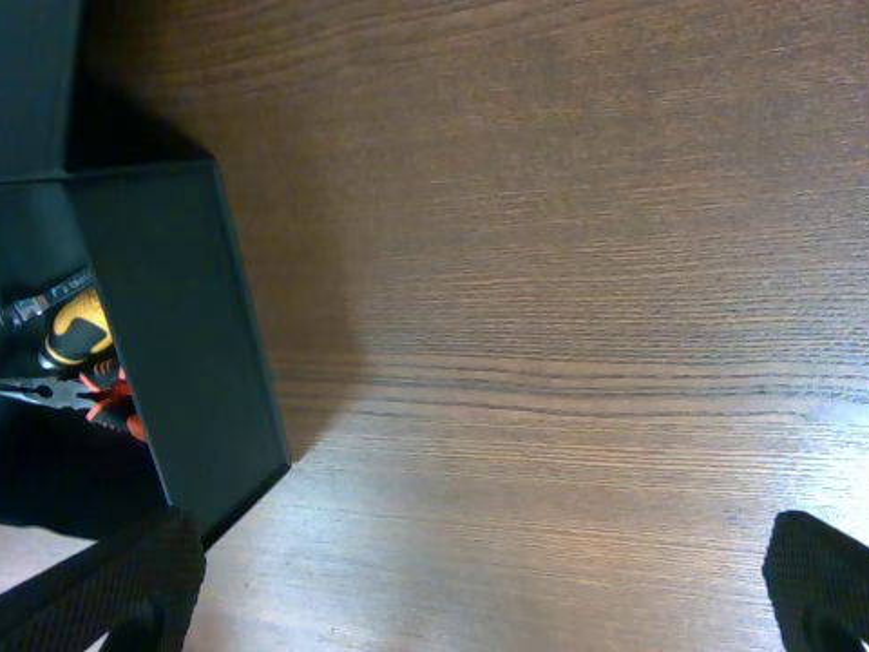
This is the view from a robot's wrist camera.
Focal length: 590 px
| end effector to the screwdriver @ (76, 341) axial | 0.221 metres. |
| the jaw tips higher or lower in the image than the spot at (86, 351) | Lower. |
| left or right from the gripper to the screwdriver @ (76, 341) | Left. |
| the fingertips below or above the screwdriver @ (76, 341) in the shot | Below. |
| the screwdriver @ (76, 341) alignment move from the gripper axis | Left 0.231 metres, down 0.074 metres. |
